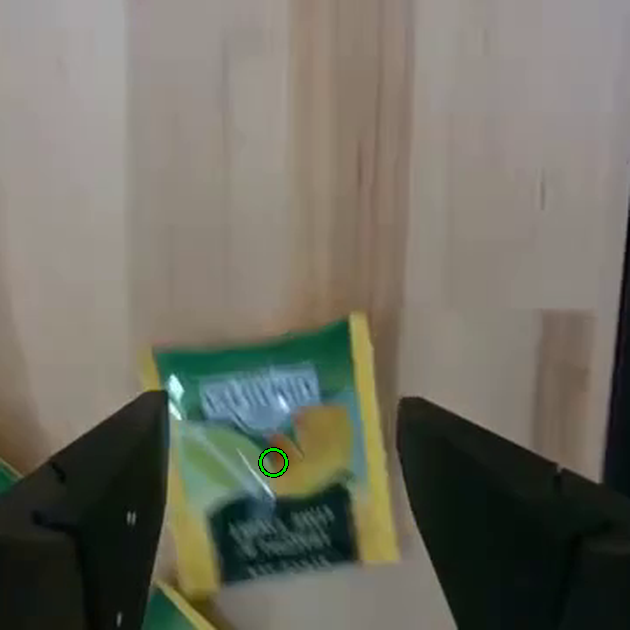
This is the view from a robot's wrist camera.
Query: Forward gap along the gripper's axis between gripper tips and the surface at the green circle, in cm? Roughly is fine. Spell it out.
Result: five centimetres
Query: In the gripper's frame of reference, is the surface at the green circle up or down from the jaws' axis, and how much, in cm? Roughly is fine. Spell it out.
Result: five centimetres down
